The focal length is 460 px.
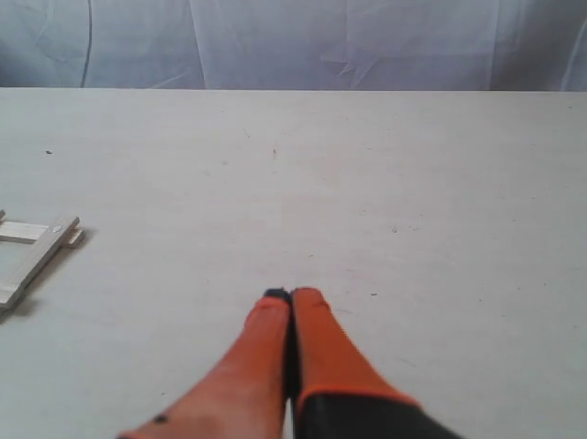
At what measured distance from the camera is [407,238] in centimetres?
40.3

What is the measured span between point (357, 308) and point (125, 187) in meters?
0.28

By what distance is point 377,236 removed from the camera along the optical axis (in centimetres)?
40.6

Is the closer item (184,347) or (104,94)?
(184,347)

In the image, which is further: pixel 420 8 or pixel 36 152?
pixel 420 8

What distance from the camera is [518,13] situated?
0.66m

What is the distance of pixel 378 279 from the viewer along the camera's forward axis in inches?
14.47

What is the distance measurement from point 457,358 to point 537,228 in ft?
0.54

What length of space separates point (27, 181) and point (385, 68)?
53.2cm

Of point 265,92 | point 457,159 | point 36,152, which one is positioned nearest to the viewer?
point 457,159

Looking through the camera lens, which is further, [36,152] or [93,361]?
[36,152]

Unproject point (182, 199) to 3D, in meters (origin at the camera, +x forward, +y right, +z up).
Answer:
(0.459, -0.110, 0.020)

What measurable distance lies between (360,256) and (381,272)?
0.02 meters

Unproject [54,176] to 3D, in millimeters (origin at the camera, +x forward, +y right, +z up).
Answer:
(498, -256, 46)

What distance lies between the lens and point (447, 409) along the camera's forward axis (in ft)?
0.94

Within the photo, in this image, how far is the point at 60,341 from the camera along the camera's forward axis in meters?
0.33

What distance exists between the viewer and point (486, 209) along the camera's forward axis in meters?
0.43

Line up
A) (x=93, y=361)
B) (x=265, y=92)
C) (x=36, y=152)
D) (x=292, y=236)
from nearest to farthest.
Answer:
(x=93, y=361) < (x=292, y=236) < (x=36, y=152) < (x=265, y=92)

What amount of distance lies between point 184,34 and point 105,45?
0.14 m

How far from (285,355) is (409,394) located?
0.23 meters

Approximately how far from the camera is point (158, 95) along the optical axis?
0.66 meters

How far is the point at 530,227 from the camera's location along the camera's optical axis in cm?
40.9

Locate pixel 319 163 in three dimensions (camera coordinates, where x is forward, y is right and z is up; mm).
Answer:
(503, 29, 61)
